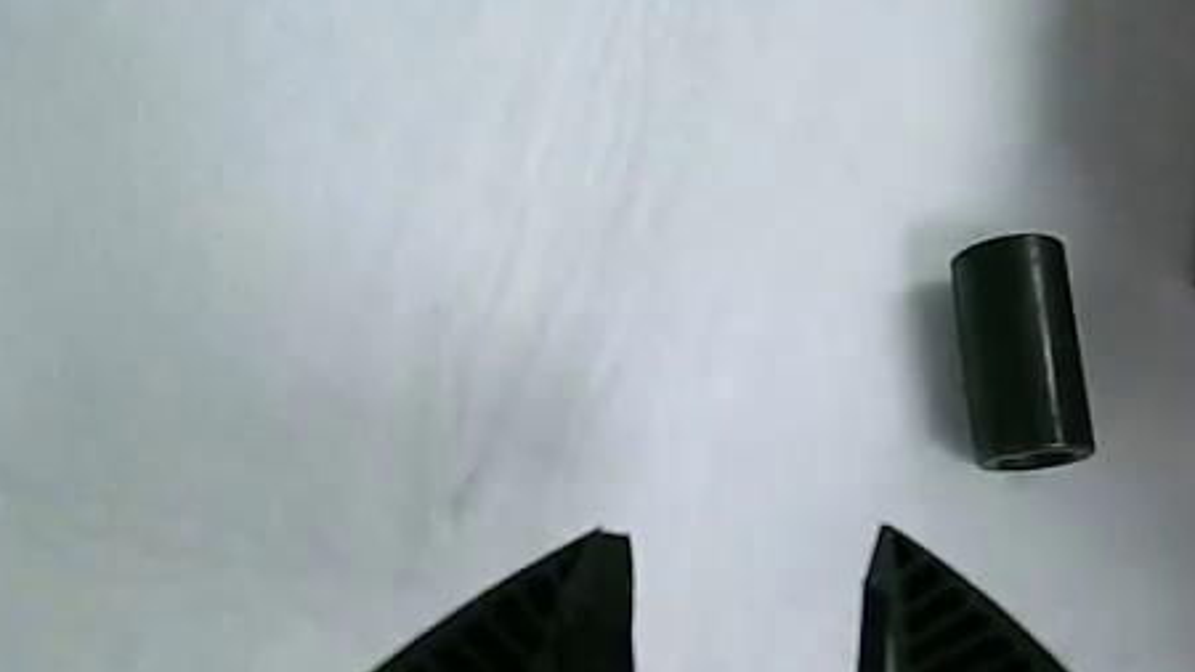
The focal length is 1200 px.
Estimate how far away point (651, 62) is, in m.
0.220
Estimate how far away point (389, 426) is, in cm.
19.8
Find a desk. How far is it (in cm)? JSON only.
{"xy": [242, 160], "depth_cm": 21.2}
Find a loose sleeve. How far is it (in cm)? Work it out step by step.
Position in the image: (1023, 354)
Edges: (956, 362), (1080, 343)
Apparent size = sqrt((1080 - 956)**2 + (362 - 343)**2) = 125 px
True size ~ 1.9 cm
Depth = focal length * true size / apparent size = 1200 * 1.9 / 125 = 18.2 cm
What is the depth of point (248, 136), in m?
0.214
